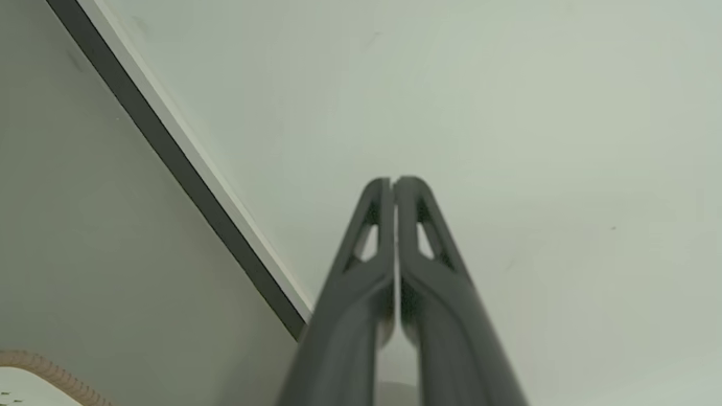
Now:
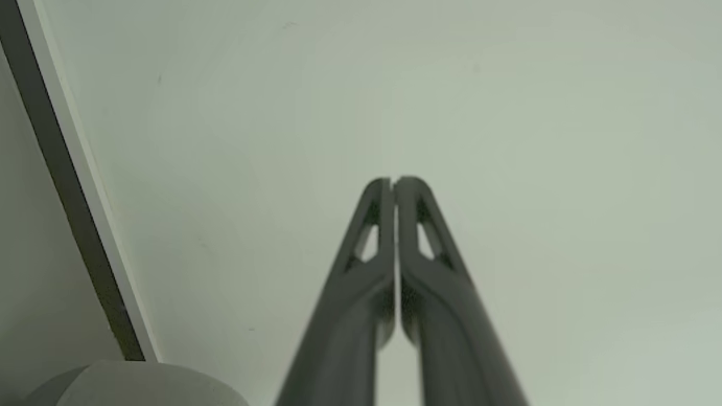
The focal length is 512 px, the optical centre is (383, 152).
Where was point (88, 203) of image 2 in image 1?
[257, 254]
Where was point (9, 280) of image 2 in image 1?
[215, 338]
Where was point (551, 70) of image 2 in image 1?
out of view
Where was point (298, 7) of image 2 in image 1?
[375, 16]
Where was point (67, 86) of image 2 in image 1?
[208, 159]
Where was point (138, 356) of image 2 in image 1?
hidden
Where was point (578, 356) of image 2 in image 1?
out of view
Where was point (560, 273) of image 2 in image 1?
out of view
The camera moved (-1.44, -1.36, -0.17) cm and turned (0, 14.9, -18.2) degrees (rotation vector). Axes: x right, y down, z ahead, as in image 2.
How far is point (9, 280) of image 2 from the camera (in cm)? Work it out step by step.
In image 1: (215, 338)
Lens distortion: too large to triangulate
Estimated depth ≈ 66.8 cm
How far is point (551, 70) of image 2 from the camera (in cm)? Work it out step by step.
In image 1: out of view, so can't triangulate
Estimated depth ≈ 64.3 cm
